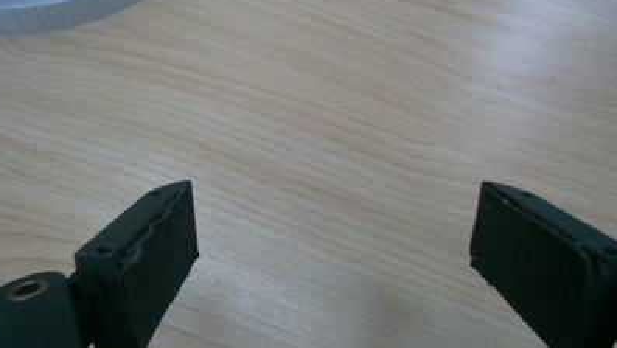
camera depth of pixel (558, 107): 7.9 inches.
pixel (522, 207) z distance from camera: 3.1 inches.
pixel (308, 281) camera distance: 4.9 inches.
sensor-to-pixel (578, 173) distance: 6.8 inches.
